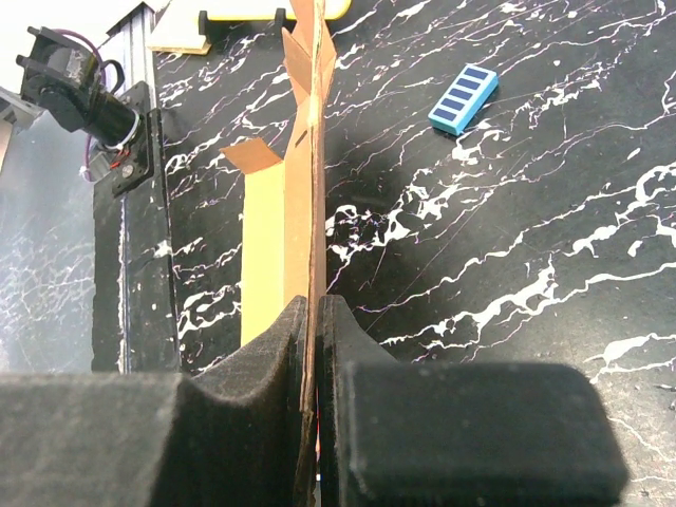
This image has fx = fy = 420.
Along the viewing direction, how far away is the spot at pixel (264, 246)?
371 mm

farther from camera: the spot at pixel (451, 24) or the spot at pixel (67, 324)?
the spot at pixel (67, 324)

The spot at pixel (406, 289) and the spot at pixel (41, 36): which of them is farther from the lens?
the spot at pixel (41, 36)

Depth of the spot at pixel (603, 143) from the viewer?
291 mm

I'd like to know the distance between the spot at pixel (451, 24) and the spot at pixel (67, 324).
550 mm

please estimate depth for the spot at pixel (480, 157)
332 mm

